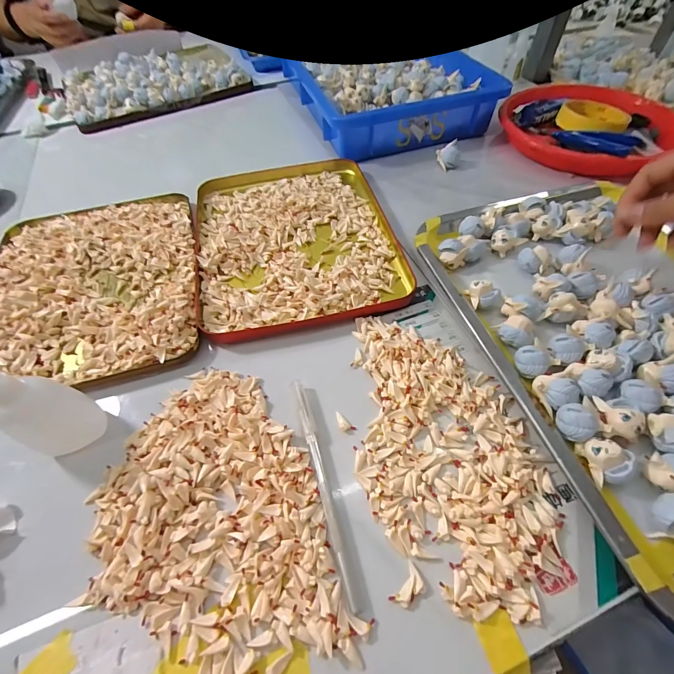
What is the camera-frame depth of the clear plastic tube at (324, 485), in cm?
22.8
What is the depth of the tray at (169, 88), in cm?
62.0
